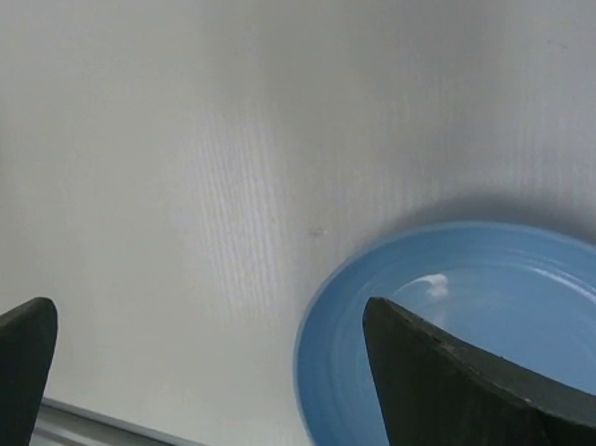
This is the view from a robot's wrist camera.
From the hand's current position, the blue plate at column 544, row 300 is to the right.
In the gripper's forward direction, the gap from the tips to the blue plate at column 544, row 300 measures 5 centimeters.
